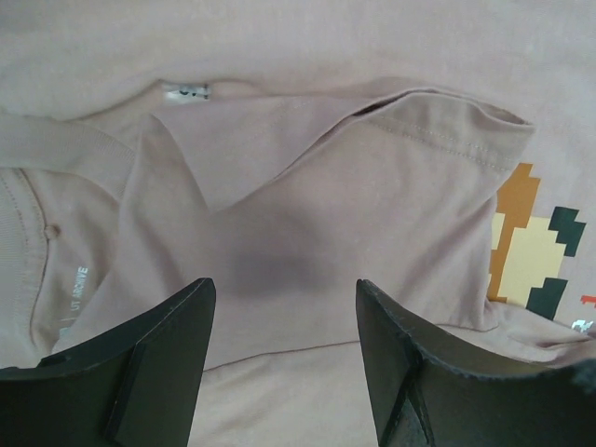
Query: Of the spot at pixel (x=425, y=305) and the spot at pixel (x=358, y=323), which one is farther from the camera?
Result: The spot at pixel (x=425, y=305)
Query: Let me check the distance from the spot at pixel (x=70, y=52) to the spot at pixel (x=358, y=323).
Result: 164 mm
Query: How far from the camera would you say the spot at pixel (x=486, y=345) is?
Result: 210 mm
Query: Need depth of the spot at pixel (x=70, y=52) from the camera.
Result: 151 mm
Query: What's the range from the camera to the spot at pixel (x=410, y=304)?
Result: 196 mm
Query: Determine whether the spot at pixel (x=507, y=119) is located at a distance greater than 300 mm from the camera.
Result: No
